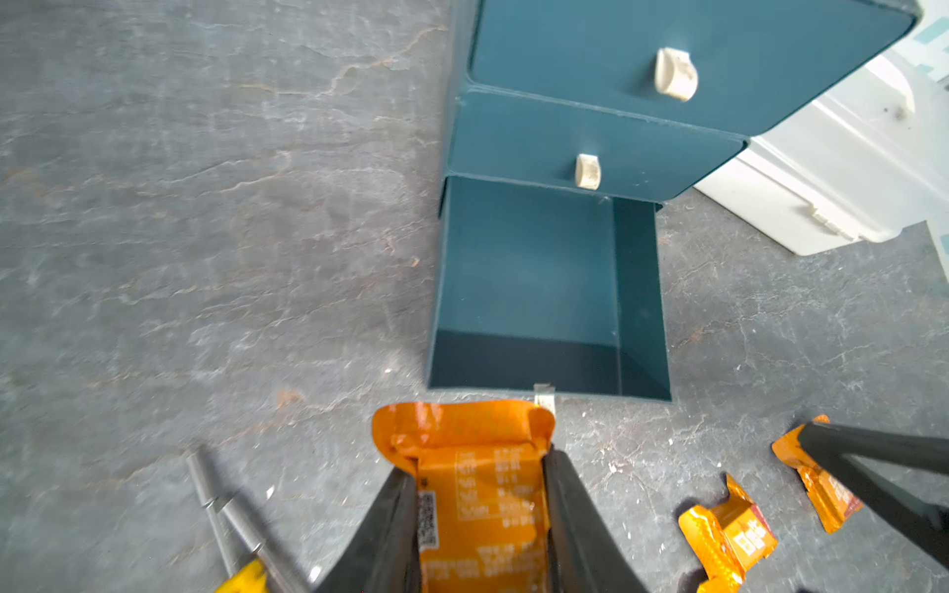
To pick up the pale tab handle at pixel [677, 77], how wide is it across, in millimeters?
Approximately 18 millimeters.
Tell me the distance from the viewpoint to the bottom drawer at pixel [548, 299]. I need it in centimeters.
Its depth is about 31.4 centimeters.
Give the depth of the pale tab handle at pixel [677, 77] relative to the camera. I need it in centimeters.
It's about 14.4 centimeters away.
